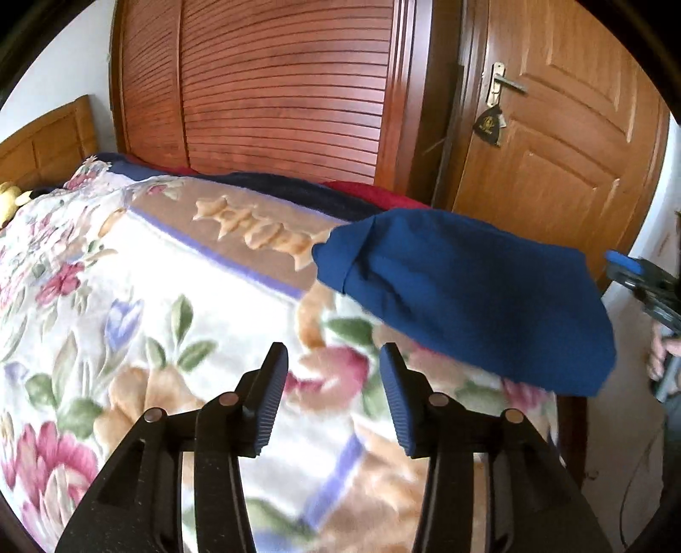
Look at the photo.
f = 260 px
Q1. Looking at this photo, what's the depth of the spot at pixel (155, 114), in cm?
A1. 64.0 cm

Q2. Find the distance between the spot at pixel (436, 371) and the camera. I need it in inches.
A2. 8.7 in

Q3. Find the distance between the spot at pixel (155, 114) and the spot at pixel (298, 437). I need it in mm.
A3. 1084 mm

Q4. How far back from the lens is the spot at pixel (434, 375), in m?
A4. 0.216 m

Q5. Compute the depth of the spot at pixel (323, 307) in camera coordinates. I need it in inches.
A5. 11.3 in

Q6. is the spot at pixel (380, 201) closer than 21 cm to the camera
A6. no

